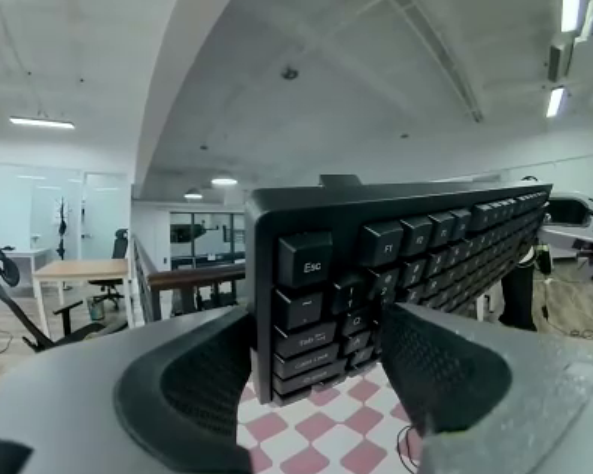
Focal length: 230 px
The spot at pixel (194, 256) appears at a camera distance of 746.6 centimetres.
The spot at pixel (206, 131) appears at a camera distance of 433.8 centimetres.
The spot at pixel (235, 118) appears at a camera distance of 398.3 centimetres.
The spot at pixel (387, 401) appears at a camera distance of 53.2 centimetres.
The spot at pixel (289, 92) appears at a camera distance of 336.6 centimetres.
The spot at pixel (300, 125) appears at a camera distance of 447.4 centimetres.
